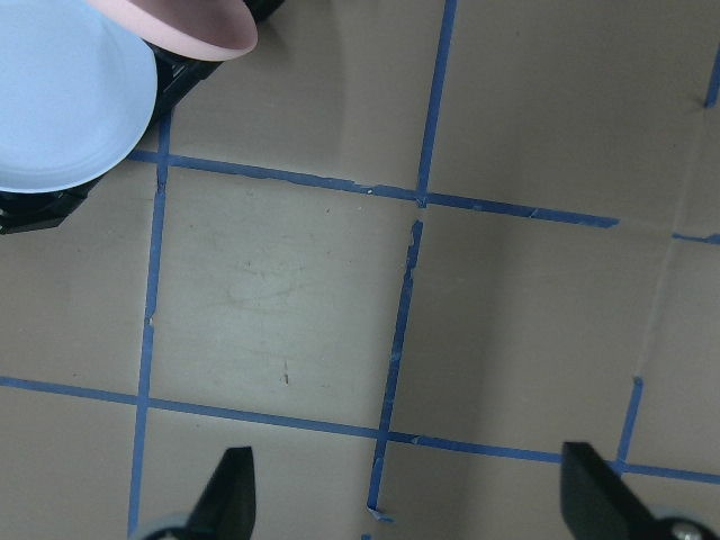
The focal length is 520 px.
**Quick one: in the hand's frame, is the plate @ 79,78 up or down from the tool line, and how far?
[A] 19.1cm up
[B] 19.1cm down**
A

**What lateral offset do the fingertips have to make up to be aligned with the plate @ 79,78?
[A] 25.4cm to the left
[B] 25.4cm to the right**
A

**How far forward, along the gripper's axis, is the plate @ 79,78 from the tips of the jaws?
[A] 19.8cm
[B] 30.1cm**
B

